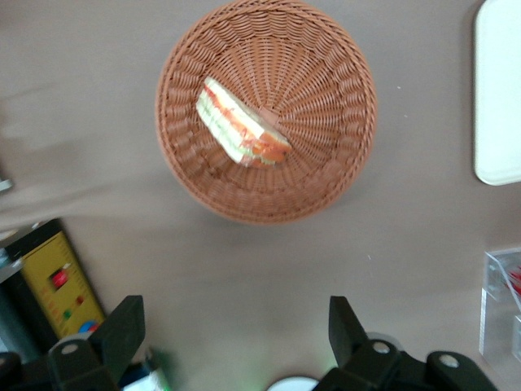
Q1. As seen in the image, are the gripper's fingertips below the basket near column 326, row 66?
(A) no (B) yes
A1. B

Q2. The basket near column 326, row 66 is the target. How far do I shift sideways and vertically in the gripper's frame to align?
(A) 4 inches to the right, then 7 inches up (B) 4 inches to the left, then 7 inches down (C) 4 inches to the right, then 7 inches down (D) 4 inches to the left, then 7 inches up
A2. A

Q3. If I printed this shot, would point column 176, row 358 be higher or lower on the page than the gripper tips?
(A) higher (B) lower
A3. B

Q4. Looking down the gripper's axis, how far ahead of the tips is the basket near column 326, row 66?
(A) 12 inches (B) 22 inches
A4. A

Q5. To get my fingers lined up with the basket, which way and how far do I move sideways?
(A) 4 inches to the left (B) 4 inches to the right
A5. B

